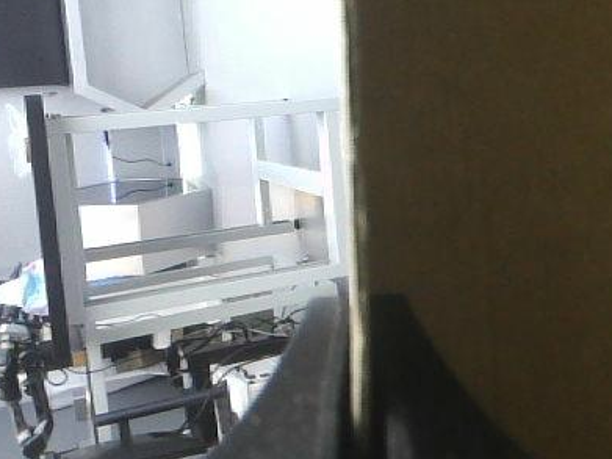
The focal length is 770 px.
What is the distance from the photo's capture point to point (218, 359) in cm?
308.8

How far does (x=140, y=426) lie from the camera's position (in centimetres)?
277.7

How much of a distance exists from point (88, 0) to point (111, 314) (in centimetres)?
307.3

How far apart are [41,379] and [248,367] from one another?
738 millimetres

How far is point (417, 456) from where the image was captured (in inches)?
3.03

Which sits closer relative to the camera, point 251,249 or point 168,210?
point 251,249

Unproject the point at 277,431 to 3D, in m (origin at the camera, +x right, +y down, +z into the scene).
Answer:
(-0.003, 0.021, 0.083)

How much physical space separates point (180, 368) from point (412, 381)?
10.975 feet

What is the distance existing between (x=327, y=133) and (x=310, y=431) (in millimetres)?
2850

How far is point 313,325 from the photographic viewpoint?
0.353 ft

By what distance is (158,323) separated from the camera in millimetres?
2902

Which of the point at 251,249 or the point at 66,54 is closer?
the point at 251,249

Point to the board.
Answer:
(611, 93)

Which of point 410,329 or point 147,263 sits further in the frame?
point 147,263

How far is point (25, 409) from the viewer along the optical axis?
2.98 m

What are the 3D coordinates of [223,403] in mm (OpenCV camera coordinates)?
(-286, 602, 2818)

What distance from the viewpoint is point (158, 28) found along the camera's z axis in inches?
209.35

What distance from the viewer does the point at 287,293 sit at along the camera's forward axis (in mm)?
3258
